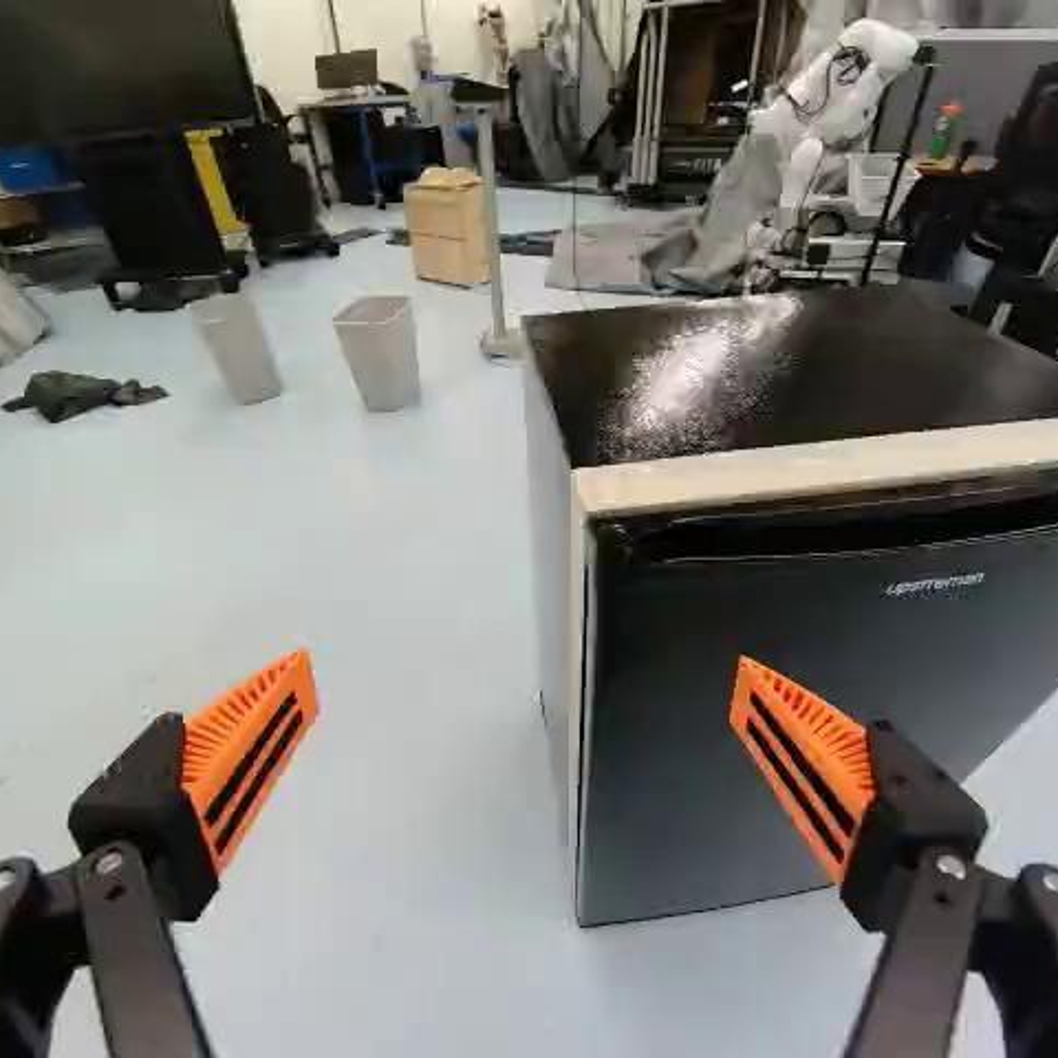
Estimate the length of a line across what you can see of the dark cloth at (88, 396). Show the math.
Actual span ~ 64.7 cm
Endpoints: (16, 396), (164, 396)
Span in pixels = 164 - 16 = 148 px
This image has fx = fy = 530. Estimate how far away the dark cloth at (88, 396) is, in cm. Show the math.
Distance = focal length * actual span / span in pixels = 530 * 64.7 / 148 = 231.7 cm
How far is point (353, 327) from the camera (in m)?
1.906
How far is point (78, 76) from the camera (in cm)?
262.2
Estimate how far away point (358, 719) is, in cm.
109.9
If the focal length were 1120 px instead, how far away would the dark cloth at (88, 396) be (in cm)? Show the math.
Distance = focal length * actual span / span in pixels = 1120 * 64.7 / 148 = 489.6 cm
